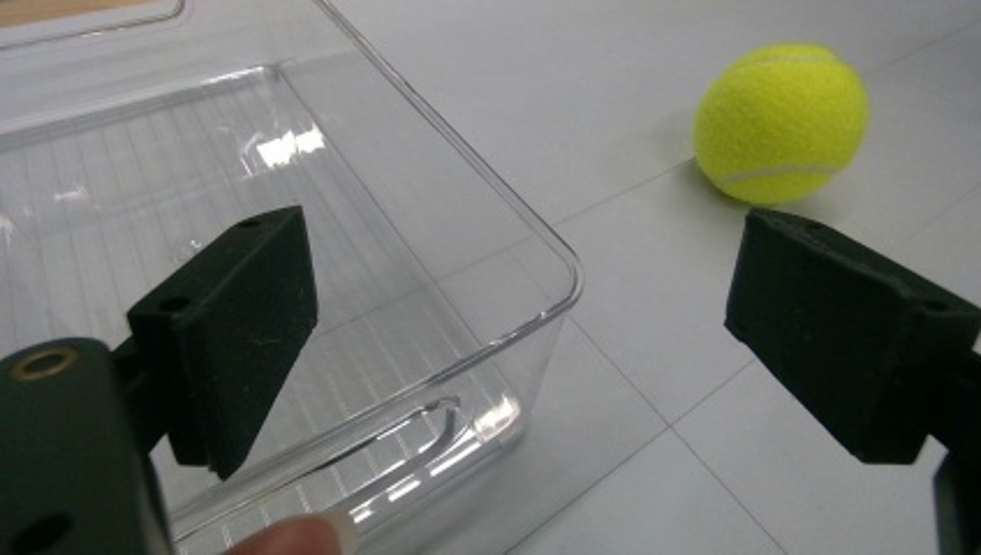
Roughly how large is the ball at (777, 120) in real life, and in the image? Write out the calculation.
Actual size ≈ 6.1 cm
Edges: (726, 69), (832, 175)
Size in the image = √((832 − 726)² + (175 − 69)²) = 150 px
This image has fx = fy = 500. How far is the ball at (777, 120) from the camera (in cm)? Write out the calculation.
Depth = focal length × actual size / size in the image = 500 × 6.1 / 150 = 20.3 cm
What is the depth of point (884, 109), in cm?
29.9
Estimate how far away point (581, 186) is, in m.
0.238
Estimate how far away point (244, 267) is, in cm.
7.5
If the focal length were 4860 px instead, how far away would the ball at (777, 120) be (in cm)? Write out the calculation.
Depth = focal length × actual size / size in the image = 4860 × 6.1 / 150 = 197.6 cm
